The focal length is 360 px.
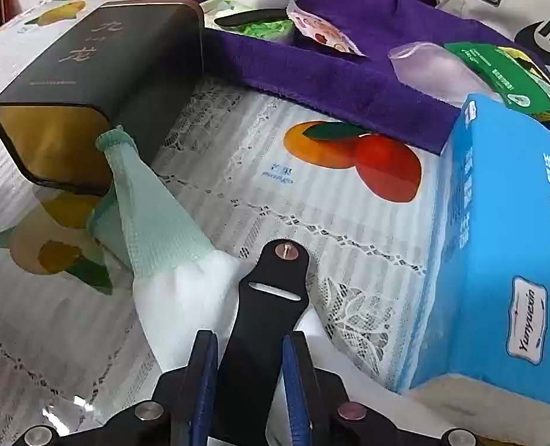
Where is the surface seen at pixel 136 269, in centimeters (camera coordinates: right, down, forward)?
(-5.7, 1.9, 14.1)

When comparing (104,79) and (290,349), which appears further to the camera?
(104,79)

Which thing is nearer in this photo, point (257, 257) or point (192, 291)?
point (192, 291)

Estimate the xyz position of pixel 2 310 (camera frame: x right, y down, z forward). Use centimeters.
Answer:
(-12.9, 4.0, 13.3)

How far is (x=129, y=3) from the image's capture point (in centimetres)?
19.2

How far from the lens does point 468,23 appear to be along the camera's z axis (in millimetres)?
293

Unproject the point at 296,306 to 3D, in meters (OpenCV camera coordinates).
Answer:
(0.008, 0.032, 0.137)

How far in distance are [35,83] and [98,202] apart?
0.073 metres

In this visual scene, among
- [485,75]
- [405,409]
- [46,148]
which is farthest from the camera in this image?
[485,75]

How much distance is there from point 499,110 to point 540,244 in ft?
0.278

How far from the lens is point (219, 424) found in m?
0.109

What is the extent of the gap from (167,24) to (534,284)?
0.209 meters

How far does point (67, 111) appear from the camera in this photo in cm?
13.1

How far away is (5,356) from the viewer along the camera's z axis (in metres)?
0.121

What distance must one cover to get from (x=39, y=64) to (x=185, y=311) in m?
0.150

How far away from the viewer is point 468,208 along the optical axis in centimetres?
12.5

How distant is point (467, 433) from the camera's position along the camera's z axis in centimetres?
6.4

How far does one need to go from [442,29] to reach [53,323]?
1.259ft

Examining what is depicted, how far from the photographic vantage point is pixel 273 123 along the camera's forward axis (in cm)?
21.8

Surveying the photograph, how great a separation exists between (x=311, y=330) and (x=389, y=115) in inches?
5.58

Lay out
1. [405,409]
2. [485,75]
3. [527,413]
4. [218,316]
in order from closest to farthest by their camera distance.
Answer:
[527,413] < [405,409] < [218,316] < [485,75]

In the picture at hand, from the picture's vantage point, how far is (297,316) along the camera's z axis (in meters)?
0.134
